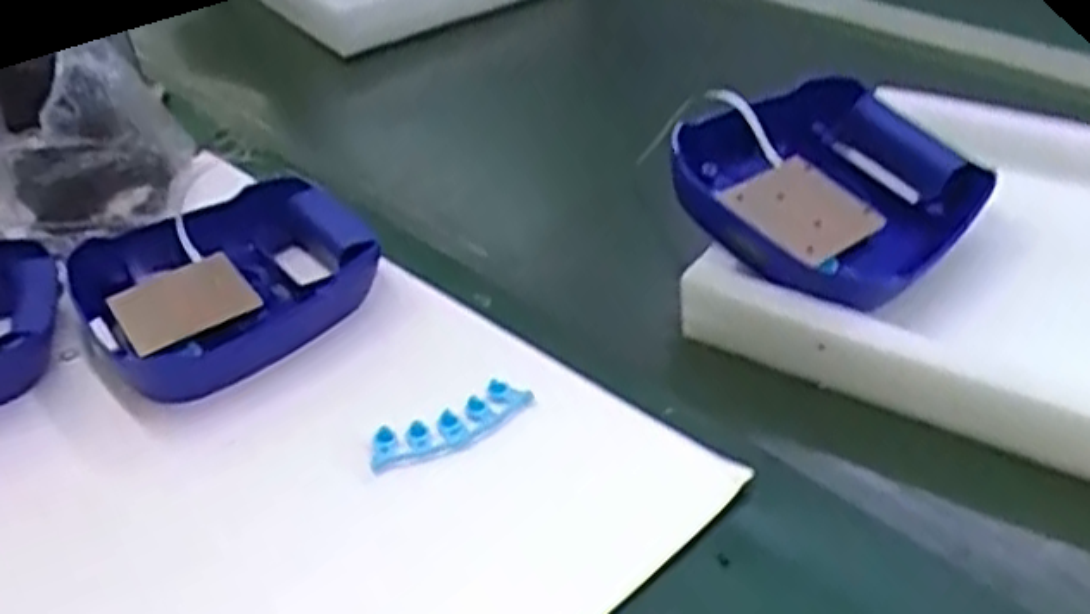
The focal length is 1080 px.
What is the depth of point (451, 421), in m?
0.599
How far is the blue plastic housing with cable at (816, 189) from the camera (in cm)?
68.4
